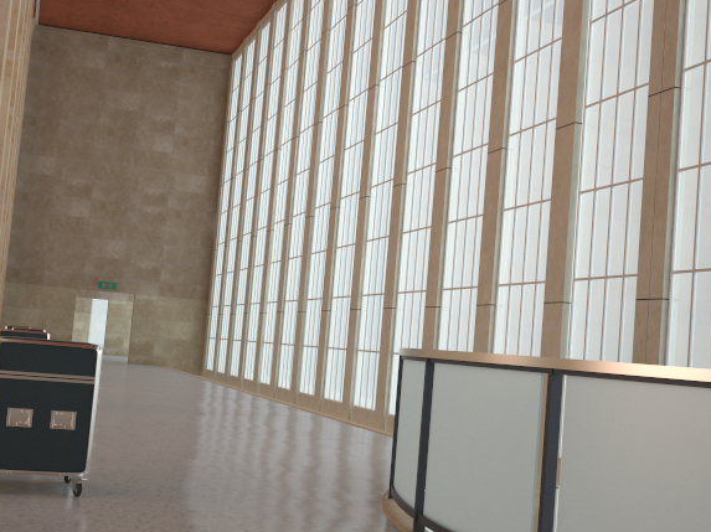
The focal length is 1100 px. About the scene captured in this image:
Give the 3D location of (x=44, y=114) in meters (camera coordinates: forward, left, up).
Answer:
(57.44, 16.35, 7.95)

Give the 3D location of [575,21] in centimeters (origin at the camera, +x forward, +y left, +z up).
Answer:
(2172, -435, 484)

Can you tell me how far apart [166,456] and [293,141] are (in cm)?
2962

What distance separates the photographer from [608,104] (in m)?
20.4

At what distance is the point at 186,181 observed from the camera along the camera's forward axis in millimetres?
59530

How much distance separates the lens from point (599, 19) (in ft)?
68.9

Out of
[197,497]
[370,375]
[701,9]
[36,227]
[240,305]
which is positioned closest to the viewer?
[197,497]

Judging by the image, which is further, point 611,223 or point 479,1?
point 479,1

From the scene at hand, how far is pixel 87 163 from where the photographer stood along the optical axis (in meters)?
58.0

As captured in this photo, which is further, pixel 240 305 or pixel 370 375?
pixel 240 305

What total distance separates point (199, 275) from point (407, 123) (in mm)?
30616

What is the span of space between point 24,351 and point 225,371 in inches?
1661

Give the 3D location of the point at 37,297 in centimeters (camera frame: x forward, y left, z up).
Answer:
(5692, 1649, -161)

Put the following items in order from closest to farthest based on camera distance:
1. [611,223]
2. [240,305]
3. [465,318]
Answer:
[611,223]
[465,318]
[240,305]

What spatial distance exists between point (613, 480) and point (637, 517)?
12.6 inches

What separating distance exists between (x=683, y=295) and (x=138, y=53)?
46.2m

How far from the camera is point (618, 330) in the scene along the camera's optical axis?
63.3 ft

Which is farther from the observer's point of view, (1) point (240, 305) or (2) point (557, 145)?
(1) point (240, 305)

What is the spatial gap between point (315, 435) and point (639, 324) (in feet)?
21.6

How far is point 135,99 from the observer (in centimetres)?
5891

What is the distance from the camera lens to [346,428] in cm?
2385

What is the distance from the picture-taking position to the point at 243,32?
55.9 meters

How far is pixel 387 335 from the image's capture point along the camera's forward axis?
30598 millimetres
